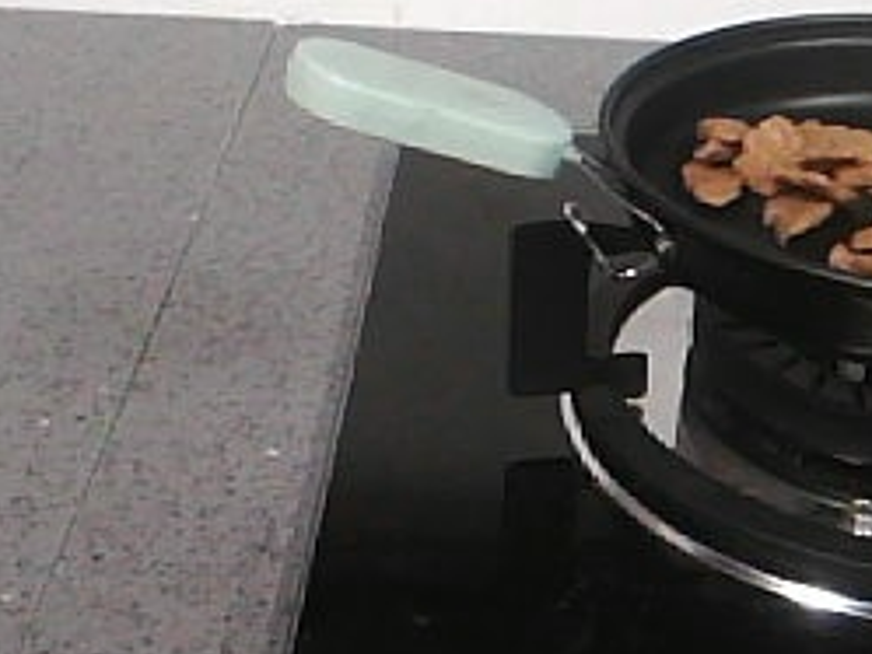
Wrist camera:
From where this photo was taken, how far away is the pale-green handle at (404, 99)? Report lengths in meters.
Approx. 0.359 meters

